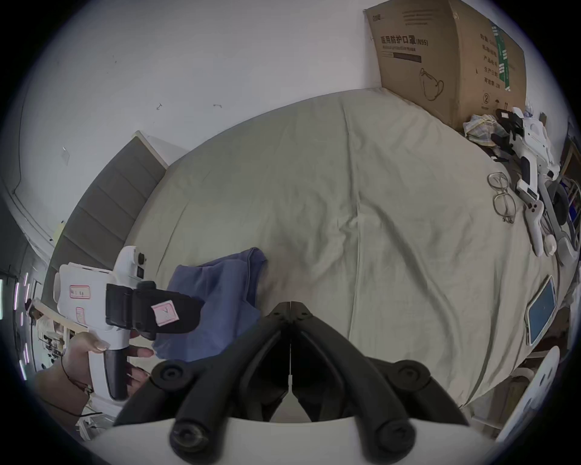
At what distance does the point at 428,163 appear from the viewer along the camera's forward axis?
0.891ft

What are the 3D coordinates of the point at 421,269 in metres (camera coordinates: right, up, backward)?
(0.176, -0.049, -0.185)

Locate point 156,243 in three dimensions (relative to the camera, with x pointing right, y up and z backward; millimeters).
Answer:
(-433, -35, -447)

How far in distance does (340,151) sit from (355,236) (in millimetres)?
238

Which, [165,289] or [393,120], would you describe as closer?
[165,289]

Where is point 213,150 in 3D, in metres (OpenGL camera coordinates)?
(-0.366, 0.394, -0.710)

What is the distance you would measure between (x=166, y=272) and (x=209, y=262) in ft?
0.544

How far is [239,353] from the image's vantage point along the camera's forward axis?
0.055m

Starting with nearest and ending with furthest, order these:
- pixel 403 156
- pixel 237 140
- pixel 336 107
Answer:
pixel 403 156 → pixel 336 107 → pixel 237 140

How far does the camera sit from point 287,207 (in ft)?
1.068

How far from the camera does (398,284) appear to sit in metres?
0.188

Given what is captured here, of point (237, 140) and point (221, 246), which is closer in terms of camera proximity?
point (221, 246)

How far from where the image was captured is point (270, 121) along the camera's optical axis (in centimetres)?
66.9

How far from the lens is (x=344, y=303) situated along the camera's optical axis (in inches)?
7.93

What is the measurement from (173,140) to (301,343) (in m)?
1.301

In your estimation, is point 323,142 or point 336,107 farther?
point 336,107

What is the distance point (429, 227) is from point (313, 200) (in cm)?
20.9

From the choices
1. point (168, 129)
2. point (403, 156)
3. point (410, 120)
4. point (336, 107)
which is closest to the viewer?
point (403, 156)

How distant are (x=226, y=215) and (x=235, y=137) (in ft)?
1.682

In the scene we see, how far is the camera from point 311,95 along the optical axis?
0.733 metres

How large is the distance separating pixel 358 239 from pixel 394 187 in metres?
0.130

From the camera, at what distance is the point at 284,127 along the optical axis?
0.563m

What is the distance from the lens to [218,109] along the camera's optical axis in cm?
76.2
